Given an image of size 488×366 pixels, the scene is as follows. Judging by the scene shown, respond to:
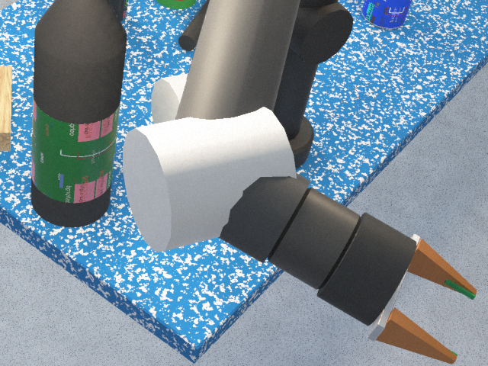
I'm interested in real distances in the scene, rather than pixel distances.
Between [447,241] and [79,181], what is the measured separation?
138.8 cm

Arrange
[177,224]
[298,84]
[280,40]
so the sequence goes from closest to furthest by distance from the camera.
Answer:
[177,224], [280,40], [298,84]

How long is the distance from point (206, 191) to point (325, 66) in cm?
69.0

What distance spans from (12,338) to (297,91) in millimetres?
986

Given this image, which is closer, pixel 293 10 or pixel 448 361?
pixel 448 361

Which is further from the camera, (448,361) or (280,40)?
(280,40)

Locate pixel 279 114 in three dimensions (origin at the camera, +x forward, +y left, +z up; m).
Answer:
(1.150, -0.042, 0.080)

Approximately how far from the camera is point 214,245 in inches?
43.04

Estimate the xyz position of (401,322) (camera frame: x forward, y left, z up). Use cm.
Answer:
(70.6, -11.4, -10.1)

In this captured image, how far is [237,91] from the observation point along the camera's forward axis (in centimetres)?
74.5

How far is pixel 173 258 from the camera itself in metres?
1.07

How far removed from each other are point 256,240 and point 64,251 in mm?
389

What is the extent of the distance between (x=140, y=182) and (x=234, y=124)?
83 millimetres

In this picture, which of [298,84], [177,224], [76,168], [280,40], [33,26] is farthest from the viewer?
[33,26]

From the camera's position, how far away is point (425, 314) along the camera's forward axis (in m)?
2.09

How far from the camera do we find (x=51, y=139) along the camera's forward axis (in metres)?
0.99

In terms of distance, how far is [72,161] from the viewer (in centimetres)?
100.3

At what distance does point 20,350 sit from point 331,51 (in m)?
1.04

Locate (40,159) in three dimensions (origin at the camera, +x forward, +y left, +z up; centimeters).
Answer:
(102.0, 21.3, 2.4)

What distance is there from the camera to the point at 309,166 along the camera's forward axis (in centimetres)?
121.0

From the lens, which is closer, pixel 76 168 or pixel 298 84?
pixel 76 168

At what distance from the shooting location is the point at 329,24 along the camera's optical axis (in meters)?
1.05

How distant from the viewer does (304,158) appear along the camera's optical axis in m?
1.20
